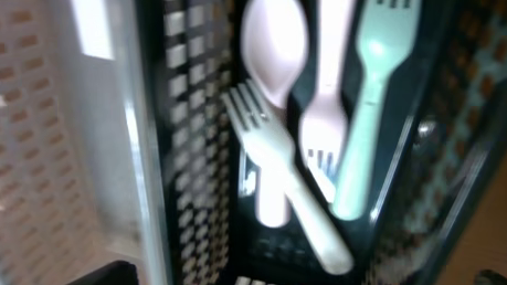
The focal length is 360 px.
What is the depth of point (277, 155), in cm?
21.2
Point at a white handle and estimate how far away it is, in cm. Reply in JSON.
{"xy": [333, 253], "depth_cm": 25.4}
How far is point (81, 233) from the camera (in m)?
0.289
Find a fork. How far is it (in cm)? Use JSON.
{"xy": [262, 134], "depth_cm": 20.6}
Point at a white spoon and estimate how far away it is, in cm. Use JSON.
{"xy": [274, 29], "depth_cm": 18.3}
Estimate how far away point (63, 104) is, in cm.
23.6
